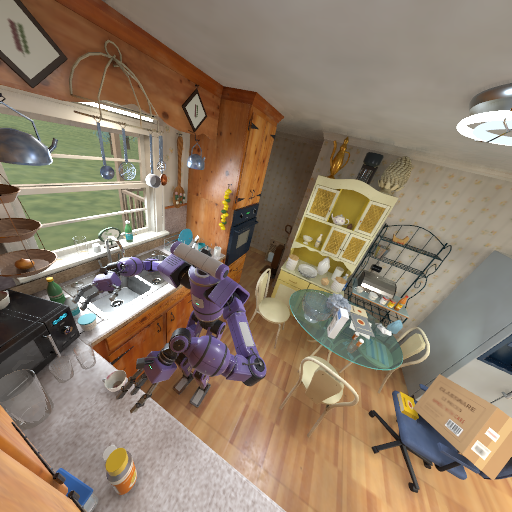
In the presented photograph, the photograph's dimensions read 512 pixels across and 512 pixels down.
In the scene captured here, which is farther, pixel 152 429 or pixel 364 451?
pixel 364 451

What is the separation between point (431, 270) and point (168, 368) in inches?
117.28

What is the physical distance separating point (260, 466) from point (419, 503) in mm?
1305

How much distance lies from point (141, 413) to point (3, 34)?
1.537 metres

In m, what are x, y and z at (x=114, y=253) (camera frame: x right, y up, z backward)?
(-1.250, 0.022, -1.617)

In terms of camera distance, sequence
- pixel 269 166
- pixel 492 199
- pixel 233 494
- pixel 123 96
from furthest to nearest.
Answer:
1. pixel 269 166
2. pixel 492 199
3. pixel 123 96
4. pixel 233 494

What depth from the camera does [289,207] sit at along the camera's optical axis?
3.821 metres

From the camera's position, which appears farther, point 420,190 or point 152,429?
point 420,190

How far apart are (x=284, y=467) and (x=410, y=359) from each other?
6.742ft

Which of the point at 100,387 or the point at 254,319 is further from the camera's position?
the point at 254,319

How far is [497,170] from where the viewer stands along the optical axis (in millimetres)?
1729

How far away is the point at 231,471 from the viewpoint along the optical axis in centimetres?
76.5

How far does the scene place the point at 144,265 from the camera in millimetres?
1256

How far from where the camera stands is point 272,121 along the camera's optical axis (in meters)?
1.918

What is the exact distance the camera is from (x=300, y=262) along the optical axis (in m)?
2.857

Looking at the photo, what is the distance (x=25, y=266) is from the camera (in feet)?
3.210

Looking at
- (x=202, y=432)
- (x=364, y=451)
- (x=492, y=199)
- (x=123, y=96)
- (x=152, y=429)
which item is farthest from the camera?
(x=492, y=199)

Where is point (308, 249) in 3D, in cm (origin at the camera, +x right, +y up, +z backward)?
(80.7, 10.0, -281.2)

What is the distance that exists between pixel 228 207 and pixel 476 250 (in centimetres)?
277.6

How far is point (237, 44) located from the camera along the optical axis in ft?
2.677

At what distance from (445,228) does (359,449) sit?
2424 mm

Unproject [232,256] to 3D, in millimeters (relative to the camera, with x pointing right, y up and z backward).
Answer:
(-298, -6, -2321)

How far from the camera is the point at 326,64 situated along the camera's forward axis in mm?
782
